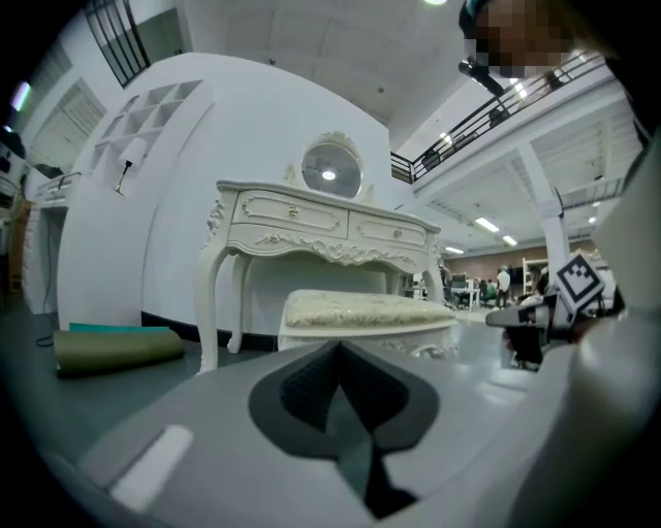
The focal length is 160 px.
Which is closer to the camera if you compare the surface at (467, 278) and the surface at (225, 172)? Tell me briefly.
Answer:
The surface at (225, 172) is the nearer one.
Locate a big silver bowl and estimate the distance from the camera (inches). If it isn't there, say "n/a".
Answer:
n/a
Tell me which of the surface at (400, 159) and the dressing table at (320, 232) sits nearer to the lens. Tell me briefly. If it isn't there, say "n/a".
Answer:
The dressing table at (320, 232).
